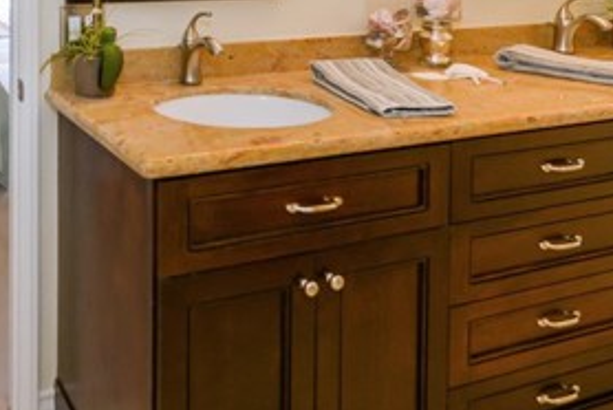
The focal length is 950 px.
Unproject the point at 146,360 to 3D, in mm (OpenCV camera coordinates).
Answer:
(-290, 280, 1715)

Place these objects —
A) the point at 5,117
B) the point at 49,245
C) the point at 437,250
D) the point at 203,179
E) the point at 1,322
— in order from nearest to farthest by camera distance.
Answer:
the point at 203,179
the point at 437,250
the point at 49,245
the point at 1,322
the point at 5,117

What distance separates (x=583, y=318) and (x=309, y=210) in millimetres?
814

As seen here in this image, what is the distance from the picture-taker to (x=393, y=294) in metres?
1.93

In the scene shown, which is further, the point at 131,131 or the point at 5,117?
the point at 5,117

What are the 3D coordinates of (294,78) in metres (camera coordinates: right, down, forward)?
(-0.03, -0.33, 2.42)

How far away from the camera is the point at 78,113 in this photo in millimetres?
1980

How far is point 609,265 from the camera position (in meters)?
2.25

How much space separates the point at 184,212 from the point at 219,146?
0.13 metres

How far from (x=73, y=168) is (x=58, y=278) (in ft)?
1.15

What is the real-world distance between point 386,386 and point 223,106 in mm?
750

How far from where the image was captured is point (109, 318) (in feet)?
6.35

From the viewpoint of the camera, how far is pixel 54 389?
2426 millimetres

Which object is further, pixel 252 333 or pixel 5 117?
pixel 5 117

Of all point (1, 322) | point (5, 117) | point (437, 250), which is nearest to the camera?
point (437, 250)

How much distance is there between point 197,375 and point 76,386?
2.08ft

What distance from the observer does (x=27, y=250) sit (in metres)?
2.33

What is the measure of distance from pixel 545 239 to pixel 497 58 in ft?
2.39

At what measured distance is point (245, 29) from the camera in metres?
2.45

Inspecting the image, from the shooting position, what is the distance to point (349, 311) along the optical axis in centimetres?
187

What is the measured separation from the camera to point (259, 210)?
173 centimetres

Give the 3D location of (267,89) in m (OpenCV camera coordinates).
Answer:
(-0.09, -0.28, 2.26)

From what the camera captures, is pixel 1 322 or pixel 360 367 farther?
pixel 1 322
